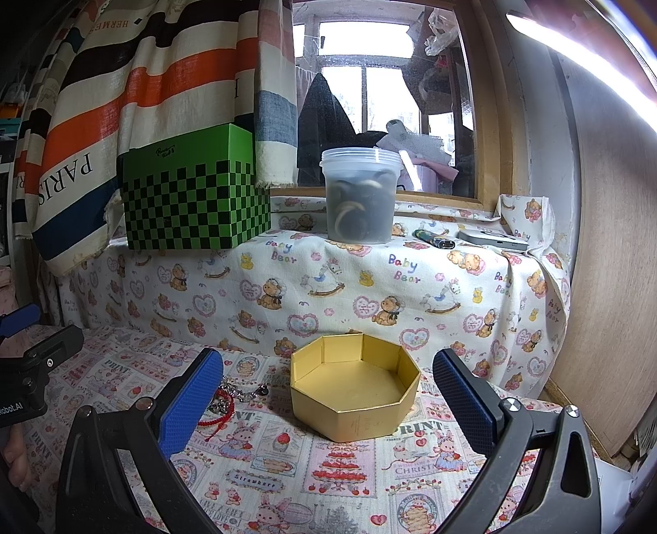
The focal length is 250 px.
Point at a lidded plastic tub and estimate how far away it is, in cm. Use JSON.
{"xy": [359, 195], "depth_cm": 25.3}
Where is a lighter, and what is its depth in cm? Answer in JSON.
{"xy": [433, 239], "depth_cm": 27.2}
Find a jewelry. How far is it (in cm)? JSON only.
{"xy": [229, 396], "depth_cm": 22.4}
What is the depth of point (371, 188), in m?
0.250
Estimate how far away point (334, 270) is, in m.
0.263
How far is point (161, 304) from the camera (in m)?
0.300
